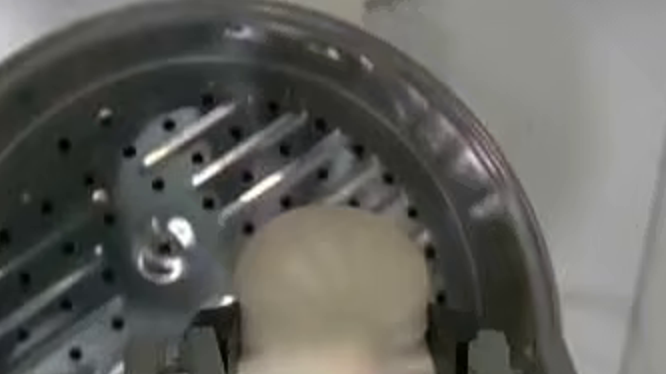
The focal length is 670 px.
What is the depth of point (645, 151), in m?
0.559
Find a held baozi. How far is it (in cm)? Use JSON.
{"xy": [335, 293], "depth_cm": 22.9}
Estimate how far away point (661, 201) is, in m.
0.555
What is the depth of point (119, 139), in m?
0.346
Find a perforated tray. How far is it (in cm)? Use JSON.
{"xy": [87, 295], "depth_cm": 33.1}
